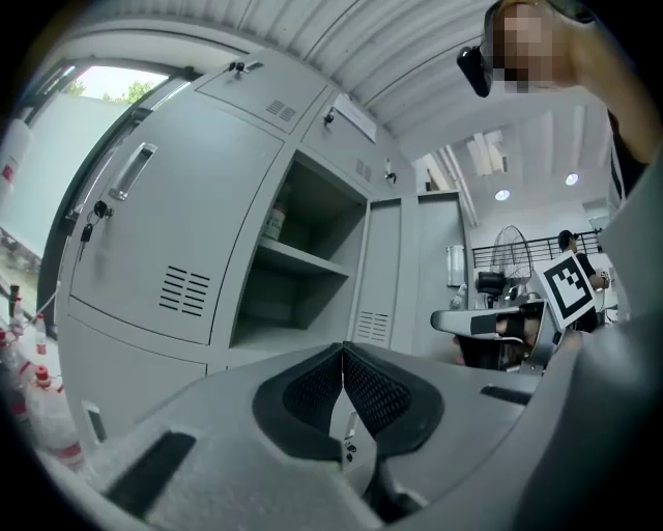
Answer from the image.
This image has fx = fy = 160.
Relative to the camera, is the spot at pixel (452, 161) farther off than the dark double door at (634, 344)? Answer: I don't see a dark double door.
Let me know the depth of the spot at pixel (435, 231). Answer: 325mm
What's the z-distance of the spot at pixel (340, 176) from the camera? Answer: 374mm
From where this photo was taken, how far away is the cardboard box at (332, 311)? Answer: This photo doesn't show any cardboard box.
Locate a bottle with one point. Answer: (275, 221)
